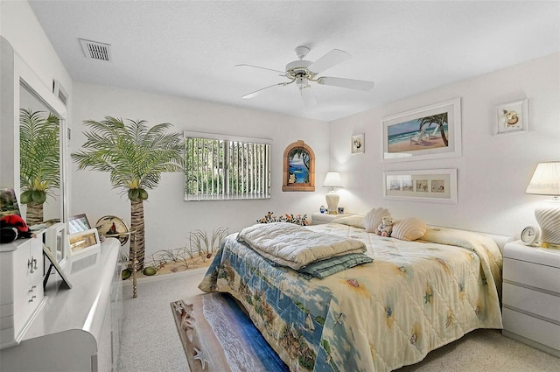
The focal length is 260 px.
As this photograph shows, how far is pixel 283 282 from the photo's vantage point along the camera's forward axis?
1.85 meters

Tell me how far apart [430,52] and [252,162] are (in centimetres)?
284

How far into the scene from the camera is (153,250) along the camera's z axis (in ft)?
12.0

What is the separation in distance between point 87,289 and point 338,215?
12.0ft

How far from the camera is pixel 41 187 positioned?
1568 millimetres

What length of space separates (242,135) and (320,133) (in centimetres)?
164

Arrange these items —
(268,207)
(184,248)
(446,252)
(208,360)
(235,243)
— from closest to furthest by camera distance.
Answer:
(208,360) → (446,252) → (235,243) → (184,248) → (268,207)

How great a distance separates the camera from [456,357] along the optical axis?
1.98 meters

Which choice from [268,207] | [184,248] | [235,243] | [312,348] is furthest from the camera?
[268,207]

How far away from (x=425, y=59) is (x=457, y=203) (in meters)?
1.72

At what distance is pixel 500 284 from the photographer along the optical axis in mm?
2500

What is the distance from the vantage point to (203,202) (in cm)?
402

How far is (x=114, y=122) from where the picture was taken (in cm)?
328

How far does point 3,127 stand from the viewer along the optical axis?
120 centimetres

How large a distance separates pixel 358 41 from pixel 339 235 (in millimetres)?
1990

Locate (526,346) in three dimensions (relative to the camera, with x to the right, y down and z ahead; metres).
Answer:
(2.00, 1.30, 2.13)

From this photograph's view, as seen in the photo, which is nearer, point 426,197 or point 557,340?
point 557,340

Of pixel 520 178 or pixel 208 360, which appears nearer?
pixel 208 360

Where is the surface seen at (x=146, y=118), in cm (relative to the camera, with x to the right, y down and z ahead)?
(-184, -93, 361)

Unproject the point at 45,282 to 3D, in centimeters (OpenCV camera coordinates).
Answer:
(-101, 41, 113)

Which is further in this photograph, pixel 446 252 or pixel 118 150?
pixel 118 150

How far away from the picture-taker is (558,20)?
1956 mm

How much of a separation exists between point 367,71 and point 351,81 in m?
0.68
